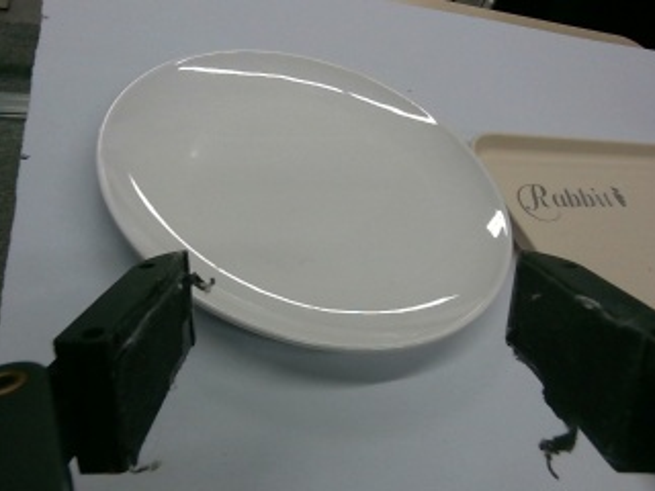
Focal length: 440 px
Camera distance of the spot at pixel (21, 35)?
Approximately 122.1 centimeters
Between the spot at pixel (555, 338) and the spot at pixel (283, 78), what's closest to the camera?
The spot at pixel (555, 338)
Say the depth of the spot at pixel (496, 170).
Approximately 28.4 centimeters
